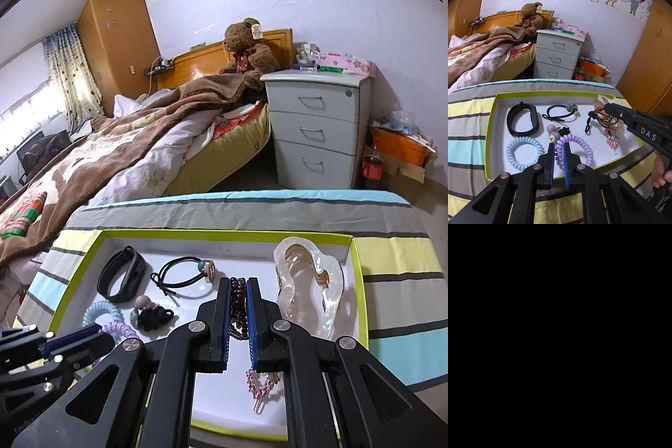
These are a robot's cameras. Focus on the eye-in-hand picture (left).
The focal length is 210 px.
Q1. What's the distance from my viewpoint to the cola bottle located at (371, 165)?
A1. I'd say 71.2 cm.

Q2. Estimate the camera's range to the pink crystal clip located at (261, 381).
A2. The camera is 11.6 cm from the pink crystal clip located at (261, 381).

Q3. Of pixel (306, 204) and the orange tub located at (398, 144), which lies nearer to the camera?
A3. Pixel (306, 204), it seems.

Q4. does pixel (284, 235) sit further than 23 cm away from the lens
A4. No

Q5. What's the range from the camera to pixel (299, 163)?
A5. Somewhere near 89.2 cm.

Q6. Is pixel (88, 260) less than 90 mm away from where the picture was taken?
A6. No

